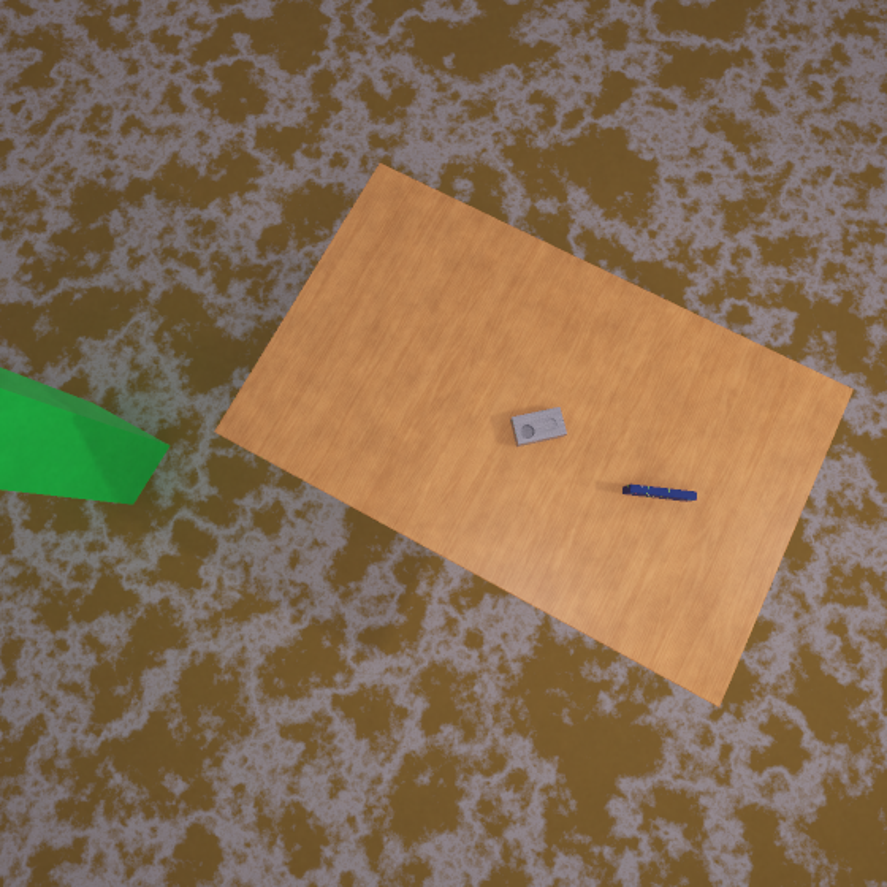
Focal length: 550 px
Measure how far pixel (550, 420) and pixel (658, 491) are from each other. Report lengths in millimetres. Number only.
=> 255
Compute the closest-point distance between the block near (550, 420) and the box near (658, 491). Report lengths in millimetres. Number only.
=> 158
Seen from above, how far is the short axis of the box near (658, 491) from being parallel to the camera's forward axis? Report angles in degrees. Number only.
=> 7
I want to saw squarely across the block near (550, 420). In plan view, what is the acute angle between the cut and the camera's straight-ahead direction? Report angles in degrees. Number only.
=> 12
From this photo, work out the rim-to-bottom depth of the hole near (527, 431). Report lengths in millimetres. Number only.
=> 18
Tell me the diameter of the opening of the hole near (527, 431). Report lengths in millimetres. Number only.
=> 30
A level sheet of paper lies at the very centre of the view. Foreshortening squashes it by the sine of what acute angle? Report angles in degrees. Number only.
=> 80
